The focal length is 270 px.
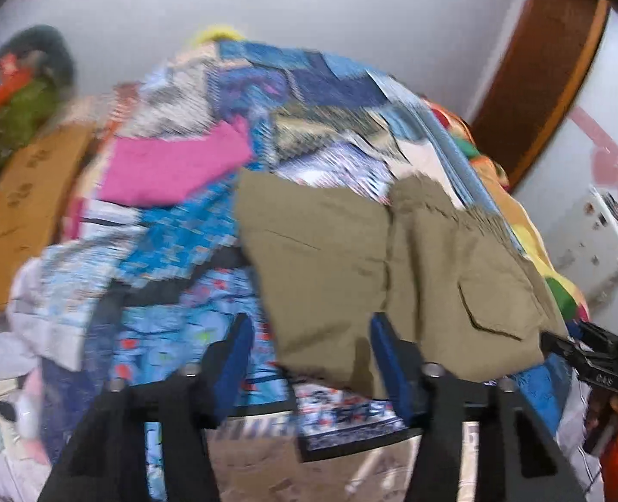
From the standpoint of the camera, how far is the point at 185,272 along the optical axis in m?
0.252

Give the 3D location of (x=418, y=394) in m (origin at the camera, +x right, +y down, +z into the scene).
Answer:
(0.033, 0.043, 0.066)

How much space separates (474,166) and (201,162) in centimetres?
53.4

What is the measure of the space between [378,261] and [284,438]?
14.2 centimetres

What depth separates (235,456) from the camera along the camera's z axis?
119mm

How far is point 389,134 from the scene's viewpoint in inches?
17.54

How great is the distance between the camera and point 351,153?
1.040 ft

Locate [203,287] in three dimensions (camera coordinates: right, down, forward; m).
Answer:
(-0.090, 0.031, 0.212)

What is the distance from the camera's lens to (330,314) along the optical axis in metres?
0.166

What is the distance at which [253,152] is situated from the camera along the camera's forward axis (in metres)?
0.352

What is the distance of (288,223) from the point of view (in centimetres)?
20.9

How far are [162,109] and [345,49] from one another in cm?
137.2

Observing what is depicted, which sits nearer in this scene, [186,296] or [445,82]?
[186,296]

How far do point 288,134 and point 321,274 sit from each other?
0.265 meters

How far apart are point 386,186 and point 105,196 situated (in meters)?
0.382

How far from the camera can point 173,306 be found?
242 millimetres

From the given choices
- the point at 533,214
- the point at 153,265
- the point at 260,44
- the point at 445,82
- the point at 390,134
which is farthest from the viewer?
the point at 445,82

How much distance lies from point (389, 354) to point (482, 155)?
1.978ft

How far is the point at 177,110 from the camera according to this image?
0.441 m

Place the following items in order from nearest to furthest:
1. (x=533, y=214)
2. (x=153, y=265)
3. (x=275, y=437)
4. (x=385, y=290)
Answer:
(x=275, y=437) → (x=385, y=290) → (x=153, y=265) → (x=533, y=214)

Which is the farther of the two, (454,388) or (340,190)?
(340,190)

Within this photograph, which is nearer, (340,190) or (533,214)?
(340,190)

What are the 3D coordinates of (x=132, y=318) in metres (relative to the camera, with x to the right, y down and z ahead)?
(-0.183, 0.070, 0.224)
